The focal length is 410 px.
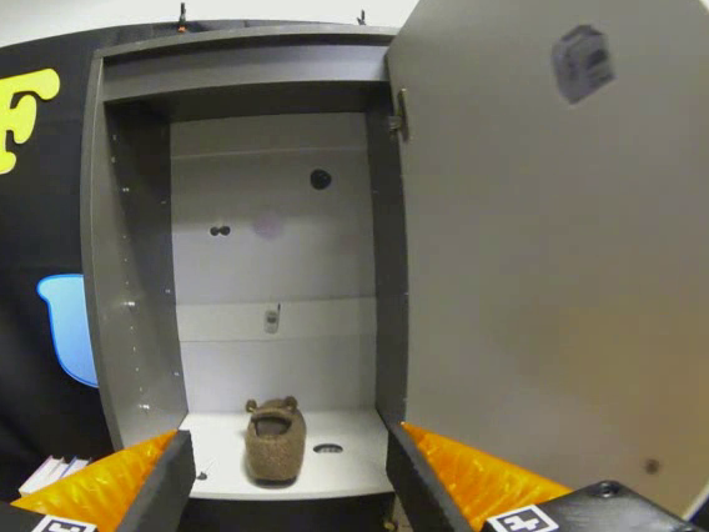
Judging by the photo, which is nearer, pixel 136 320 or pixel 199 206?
pixel 136 320

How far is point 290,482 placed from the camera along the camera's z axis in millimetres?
452

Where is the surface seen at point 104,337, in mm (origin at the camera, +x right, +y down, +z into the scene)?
(-275, 95, 389)

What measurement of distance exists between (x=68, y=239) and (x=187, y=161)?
0.344 meters

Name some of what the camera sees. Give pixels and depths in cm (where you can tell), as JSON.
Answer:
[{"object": "open grey shoe cabinet", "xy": [130, 270]}, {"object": "cabinet shelf", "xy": [342, 476], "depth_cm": 47.5}]

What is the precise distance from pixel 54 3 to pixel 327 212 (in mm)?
1037

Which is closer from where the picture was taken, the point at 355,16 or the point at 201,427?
the point at 201,427

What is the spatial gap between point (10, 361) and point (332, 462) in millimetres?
740

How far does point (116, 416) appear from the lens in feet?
1.272

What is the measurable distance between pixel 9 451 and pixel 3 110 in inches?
37.55

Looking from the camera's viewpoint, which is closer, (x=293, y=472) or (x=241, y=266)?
(x=293, y=472)

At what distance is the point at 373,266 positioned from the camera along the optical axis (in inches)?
27.71

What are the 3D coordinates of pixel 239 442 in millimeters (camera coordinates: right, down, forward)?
(-169, 317, 562)

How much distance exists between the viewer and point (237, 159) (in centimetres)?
66.7

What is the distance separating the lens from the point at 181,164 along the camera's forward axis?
651 mm

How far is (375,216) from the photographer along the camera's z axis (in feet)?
2.213

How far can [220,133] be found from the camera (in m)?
0.661

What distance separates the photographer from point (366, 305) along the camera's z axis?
0.704 meters
